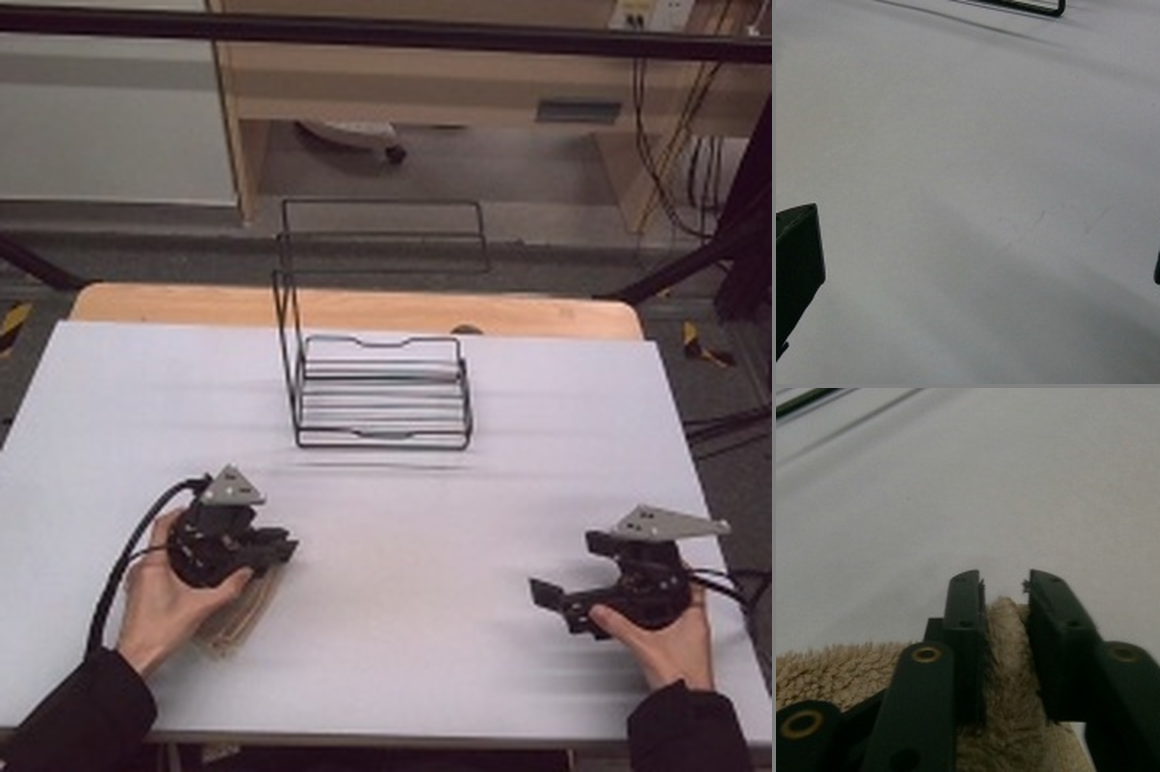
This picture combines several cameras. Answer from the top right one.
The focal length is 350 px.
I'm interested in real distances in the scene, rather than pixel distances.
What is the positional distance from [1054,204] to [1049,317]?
47 mm

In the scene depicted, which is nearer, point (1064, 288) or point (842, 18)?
point (1064, 288)

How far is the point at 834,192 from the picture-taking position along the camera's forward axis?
0.575 feet

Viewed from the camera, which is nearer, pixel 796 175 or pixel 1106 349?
pixel 1106 349

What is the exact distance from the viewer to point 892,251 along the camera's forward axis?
0.149 meters

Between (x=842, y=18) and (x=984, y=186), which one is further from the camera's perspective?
(x=842, y=18)

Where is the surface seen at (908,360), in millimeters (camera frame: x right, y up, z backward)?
(-21, -60, -122)

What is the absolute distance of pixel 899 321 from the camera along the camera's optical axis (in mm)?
131

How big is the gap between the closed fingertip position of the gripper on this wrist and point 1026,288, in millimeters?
38

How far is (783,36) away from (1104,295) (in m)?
0.311

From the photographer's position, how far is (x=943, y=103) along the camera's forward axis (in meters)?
0.199

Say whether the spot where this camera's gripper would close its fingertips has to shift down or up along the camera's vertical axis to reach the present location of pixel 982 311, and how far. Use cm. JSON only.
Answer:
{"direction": "down", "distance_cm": 3.7}

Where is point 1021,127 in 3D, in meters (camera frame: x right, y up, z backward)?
(0.027, 0.033, -0.177)

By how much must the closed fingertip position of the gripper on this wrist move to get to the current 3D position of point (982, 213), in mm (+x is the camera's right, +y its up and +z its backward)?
(2, -3, -39)

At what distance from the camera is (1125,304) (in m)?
0.121

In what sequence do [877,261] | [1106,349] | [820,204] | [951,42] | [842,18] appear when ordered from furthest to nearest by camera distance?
[842,18]
[951,42]
[820,204]
[877,261]
[1106,349]

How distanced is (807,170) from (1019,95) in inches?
4.87

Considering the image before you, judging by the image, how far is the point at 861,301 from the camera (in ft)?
0.454

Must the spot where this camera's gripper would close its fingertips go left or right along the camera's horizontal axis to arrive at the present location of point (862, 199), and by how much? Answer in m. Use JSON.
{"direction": "left", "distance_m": 0.056}

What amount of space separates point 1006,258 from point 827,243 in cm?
8.2

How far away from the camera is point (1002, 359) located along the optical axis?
0.117m

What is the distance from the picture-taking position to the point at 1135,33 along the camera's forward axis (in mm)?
202

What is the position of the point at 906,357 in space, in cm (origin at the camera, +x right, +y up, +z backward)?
(-2.2, -5.9, -12.3)

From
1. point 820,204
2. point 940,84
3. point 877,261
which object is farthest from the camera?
point 940,84

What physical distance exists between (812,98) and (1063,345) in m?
0.207

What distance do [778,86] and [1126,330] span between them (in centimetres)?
25.7

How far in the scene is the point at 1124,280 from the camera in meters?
0.125
